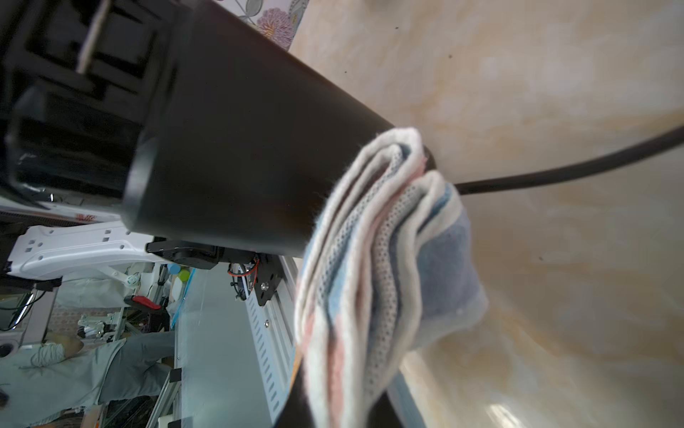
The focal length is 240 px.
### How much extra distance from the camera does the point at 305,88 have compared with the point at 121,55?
Approximately 3.6 cm.

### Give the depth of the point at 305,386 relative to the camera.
Approximately 6.3 cm.

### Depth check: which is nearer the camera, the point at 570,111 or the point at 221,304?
The point at 570,111.

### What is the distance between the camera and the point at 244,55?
Approximately 9.8 cm.

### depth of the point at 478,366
Approximately 15.3 cm.

